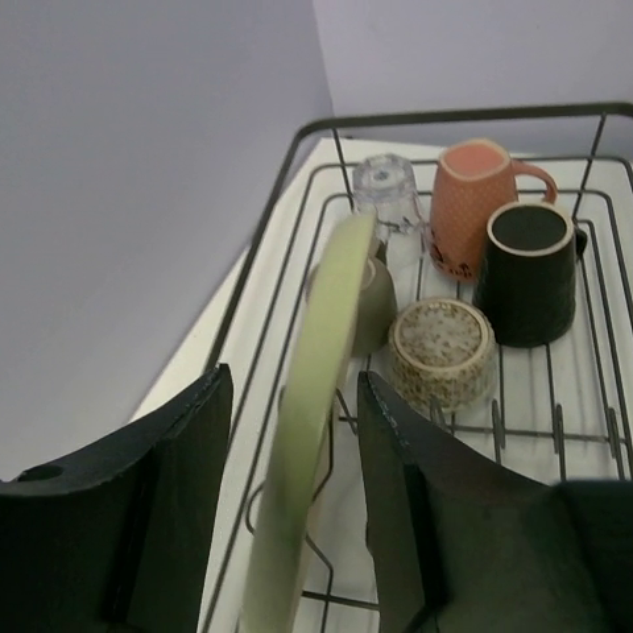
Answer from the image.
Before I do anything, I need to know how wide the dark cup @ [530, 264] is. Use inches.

The dark cup @ [530, 264] is roughly 2.3 in across.

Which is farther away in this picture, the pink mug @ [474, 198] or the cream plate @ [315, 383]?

Depth comparison of the pink mug @ [474, 198] and the cream plate @ [315, 383]: the farther is the pink mug.

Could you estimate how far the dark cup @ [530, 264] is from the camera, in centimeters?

The dark cup @ [530, 264] appears at a camera distance of 30.5 cm.

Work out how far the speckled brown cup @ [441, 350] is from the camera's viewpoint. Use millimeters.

The speckled brown cup @ [441, 350] sits 319 mm from the camera.

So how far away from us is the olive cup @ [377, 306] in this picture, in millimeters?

From where the picture was taken, the olive cup @ [377, 306] is about 347 mm away.

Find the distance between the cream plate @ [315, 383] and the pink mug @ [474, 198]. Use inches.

A string stretched from the cream plate @ [315, 383] to the pink mug @ [474, 198] would measure 9.6 in.

